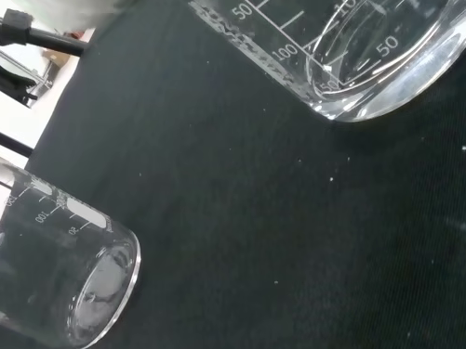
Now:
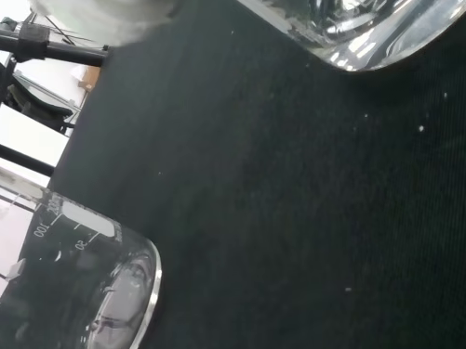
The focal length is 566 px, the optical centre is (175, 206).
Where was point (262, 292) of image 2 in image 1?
[219, 279]
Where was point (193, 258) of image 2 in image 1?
[167, 249]
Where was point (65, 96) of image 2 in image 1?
[28, 66]
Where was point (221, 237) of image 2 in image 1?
[191, 235]
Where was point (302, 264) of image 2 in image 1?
[249, 262]
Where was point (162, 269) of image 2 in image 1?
[141, 256]
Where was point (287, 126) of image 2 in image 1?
[246, 155]
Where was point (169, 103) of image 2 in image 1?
[149, 112]
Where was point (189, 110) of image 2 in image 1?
[167, 123]
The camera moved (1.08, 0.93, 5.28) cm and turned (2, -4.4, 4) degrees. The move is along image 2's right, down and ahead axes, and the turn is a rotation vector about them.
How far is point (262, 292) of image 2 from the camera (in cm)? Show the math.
Match in image 1: (219, 279)
Lens distortion: small
Without the rotation = (219, 279) rotated by (-2, 4.4, -4) degrees = (269, 295)
Shift in x = 269 - 262 = 7 px, too small to triangulate
Depth by eye: about 14.1 cm
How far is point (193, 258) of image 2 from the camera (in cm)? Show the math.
Match in image 1: (167, 249)
Lens distortion: small
Without the rotation = (167, 249) rotated by (-2, 4.4, -4) degrees = (214, 268)
Shift in x = 214 - 193 = 21 px
Pixels from centre = 214 - 175 = 39 px
Depth = (focal length * move right - pixels from centre * move ahead) / shift = (566 * 1.08 - 39 * 5.28) / 21 = (611.28 - 205.92) / 21 = 405.36 / 21 = 19.3 cm
